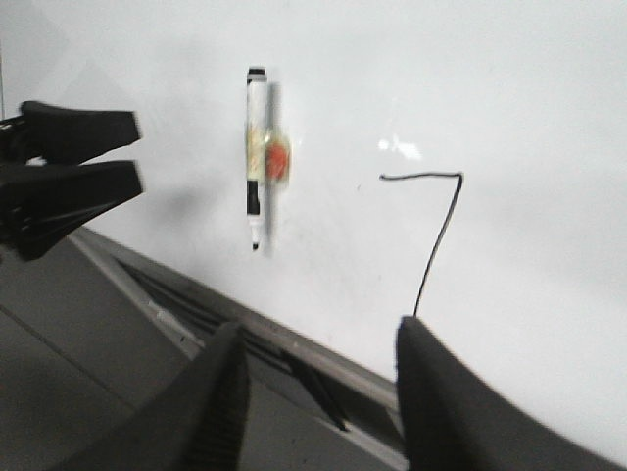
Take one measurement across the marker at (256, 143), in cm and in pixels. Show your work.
Actual size ≈ 14.3 cm
Opposite edges: (254, 249), (258, 67)
Size in pixels = √((258 − 254)² + (249 − 67)²) = 182 px
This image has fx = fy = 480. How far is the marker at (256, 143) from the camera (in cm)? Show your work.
Depth = focal length × actual size / size in pixels = 480 × 14.3 / 182 = 37.7 cm
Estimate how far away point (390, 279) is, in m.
0.334
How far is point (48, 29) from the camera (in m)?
0.667
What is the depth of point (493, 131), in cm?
27.5
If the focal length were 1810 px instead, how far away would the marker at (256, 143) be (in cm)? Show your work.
Depth = focal length × actual size / size in pixels = 1810 × 14.3 / 182 = 142.2 cm
